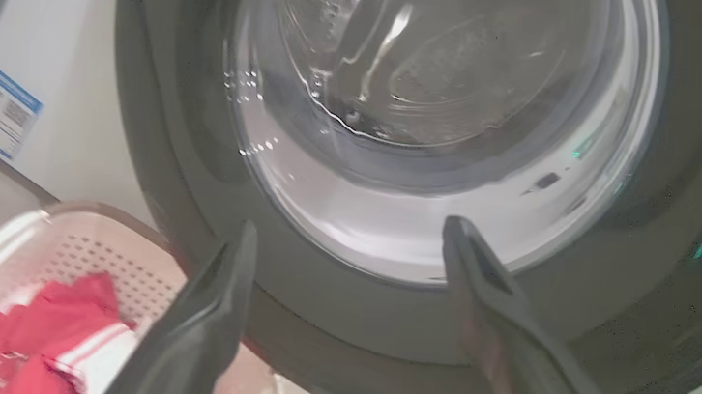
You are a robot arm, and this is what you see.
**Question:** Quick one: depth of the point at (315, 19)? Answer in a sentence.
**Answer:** Its depth is about 44 cm.

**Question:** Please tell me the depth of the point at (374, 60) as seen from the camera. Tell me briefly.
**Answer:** About 46 cm.

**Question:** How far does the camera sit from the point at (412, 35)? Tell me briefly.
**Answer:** Close to 44 cm.

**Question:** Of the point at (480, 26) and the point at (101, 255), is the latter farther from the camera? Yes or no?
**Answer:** yes

